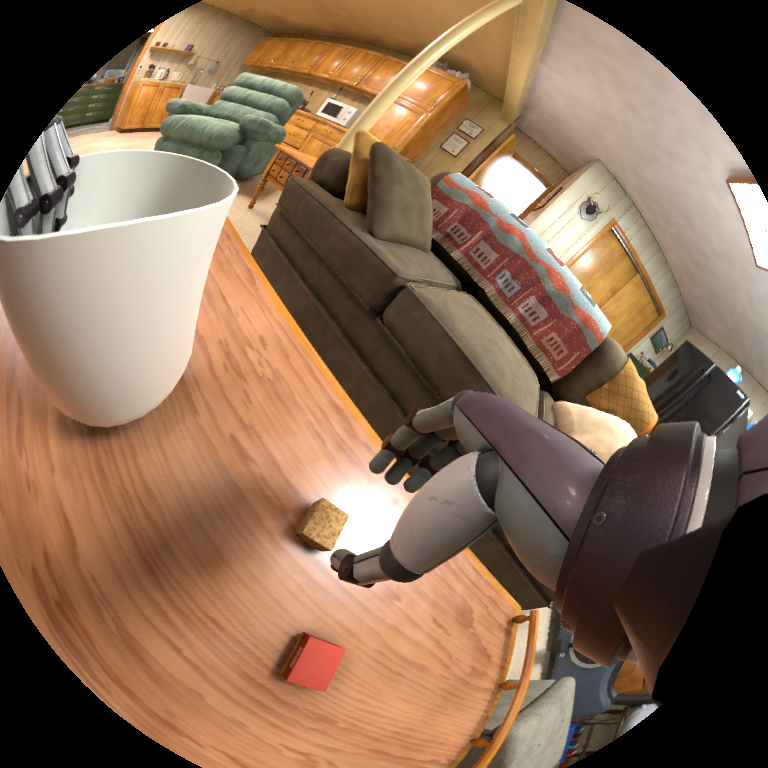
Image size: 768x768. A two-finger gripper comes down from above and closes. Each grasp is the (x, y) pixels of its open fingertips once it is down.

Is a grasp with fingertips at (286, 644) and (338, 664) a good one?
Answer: Yes

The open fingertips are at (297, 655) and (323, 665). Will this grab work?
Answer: No

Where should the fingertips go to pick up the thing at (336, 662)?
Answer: [[281, 649], [338, 669]]

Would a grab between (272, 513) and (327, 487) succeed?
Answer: No

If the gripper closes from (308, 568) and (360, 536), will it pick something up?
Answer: No

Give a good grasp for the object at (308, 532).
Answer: [[295, 510], [341, 540]]

